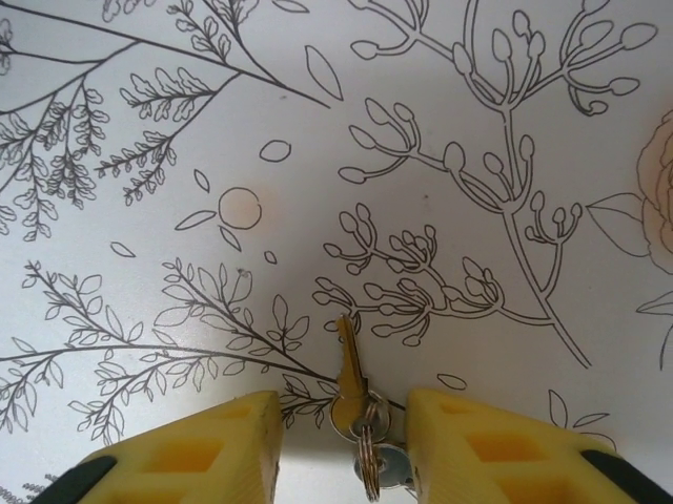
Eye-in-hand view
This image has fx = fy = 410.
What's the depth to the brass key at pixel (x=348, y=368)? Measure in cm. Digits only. 9.0
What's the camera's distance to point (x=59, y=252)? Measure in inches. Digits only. 3.5
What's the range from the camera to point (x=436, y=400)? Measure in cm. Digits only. 8.3
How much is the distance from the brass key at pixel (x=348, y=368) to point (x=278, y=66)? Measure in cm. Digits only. 6.3
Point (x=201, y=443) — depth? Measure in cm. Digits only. 7.2
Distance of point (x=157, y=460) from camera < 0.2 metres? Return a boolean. true
